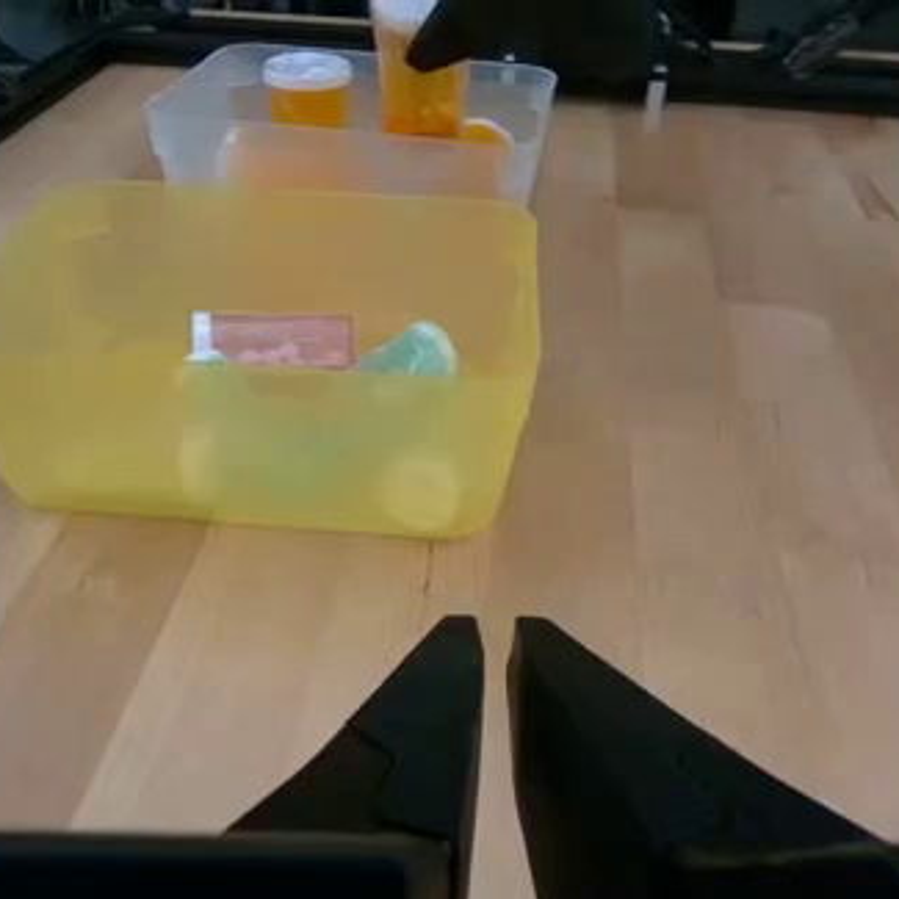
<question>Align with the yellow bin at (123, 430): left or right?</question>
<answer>left</answer>
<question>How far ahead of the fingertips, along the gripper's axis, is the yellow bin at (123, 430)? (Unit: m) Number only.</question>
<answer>0.173</answer>
